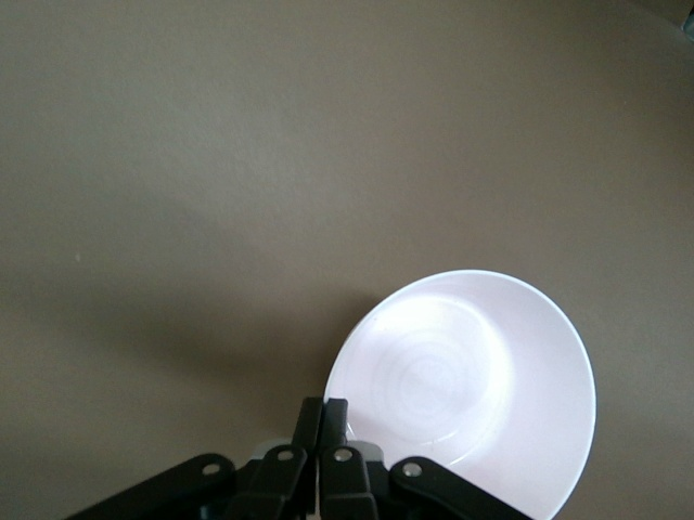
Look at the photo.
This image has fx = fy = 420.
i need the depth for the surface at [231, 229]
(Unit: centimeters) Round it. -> 29
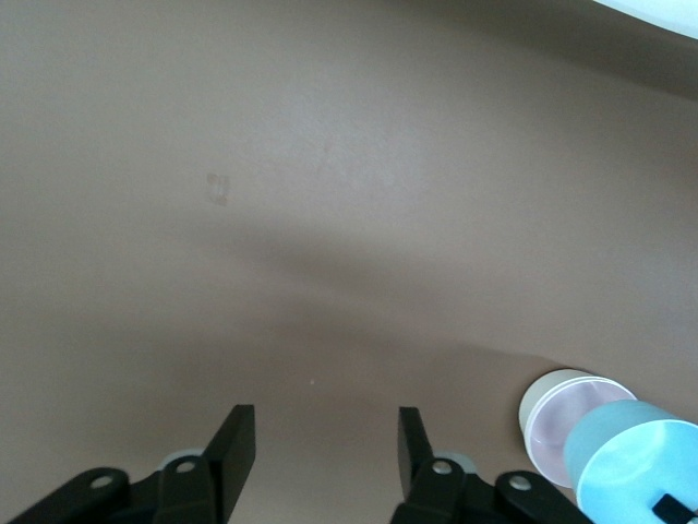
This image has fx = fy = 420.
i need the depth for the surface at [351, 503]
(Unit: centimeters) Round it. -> 48
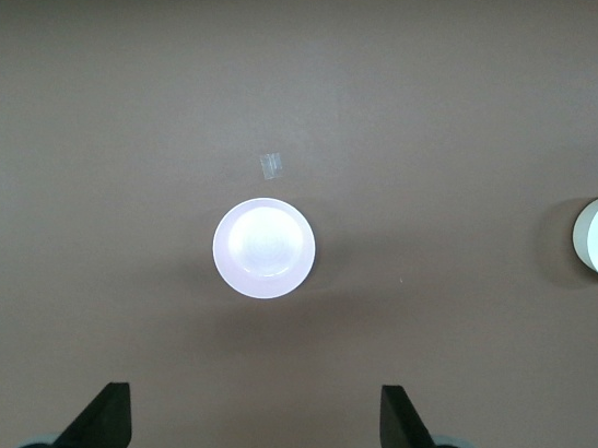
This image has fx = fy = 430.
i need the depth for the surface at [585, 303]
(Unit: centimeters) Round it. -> 56
